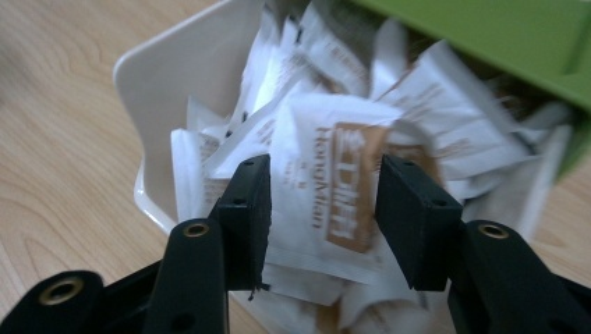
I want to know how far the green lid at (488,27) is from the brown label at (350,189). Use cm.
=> 8.2
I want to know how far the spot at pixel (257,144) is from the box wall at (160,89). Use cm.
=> 5.2
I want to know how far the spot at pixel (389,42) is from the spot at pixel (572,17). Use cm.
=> 7.5
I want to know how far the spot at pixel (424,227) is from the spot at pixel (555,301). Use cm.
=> 2.5
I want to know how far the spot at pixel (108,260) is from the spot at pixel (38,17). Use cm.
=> 28.0
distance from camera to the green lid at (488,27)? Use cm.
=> 11.0
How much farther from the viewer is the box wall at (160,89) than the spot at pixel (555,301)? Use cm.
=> 7.8
